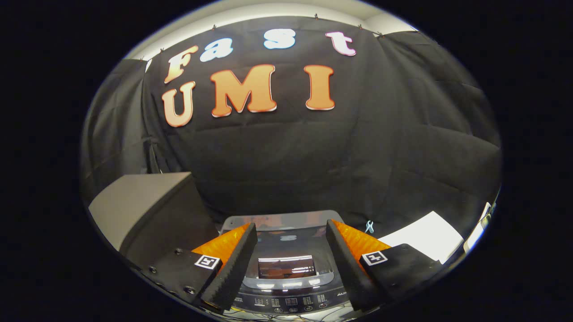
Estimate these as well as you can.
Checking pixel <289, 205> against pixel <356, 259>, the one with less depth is pixel <356, 259>.
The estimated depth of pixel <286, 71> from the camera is 650 mm.
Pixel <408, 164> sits 750 mm from the camera.
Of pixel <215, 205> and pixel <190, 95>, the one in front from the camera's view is pixel <190, 95>.
